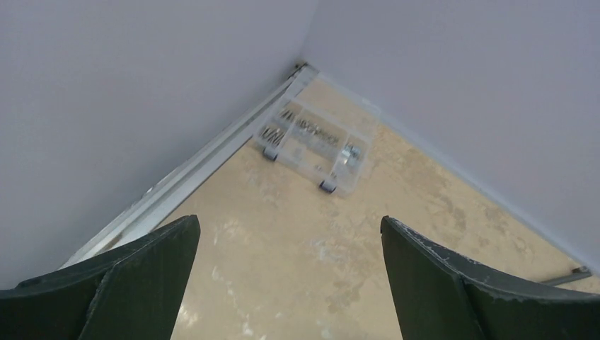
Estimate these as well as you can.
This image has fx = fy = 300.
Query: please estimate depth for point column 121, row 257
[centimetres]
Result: approx. 9.1 centimetres
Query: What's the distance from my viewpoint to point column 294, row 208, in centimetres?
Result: approx. 52.0 centimetres
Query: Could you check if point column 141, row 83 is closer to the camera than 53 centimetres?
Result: yes
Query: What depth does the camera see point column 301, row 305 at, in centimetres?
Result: approx. 44.4 centimetres
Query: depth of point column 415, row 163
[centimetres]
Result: approx. 66.5 centimetres
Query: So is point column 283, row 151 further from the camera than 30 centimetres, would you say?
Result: yes
